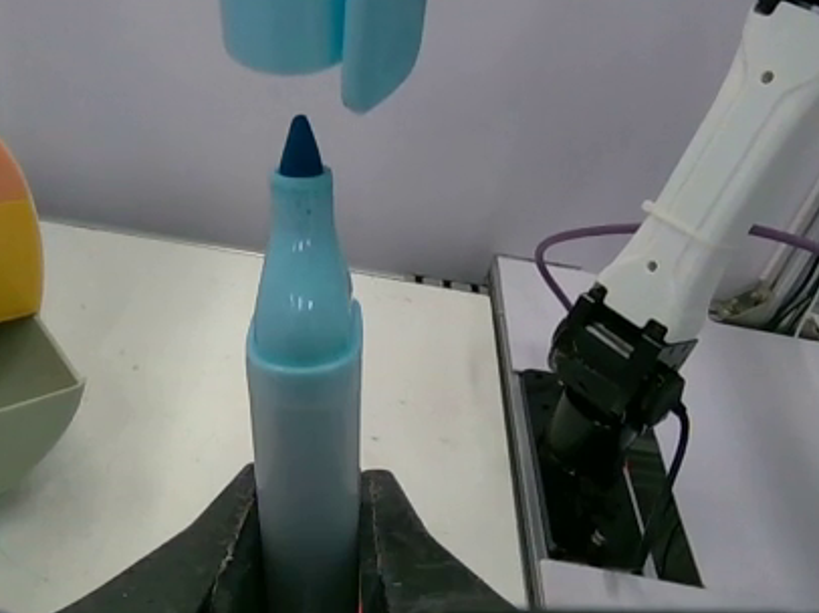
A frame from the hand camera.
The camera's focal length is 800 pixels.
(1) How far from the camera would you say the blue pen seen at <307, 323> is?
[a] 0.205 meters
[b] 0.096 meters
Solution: [b] 0.096 meters
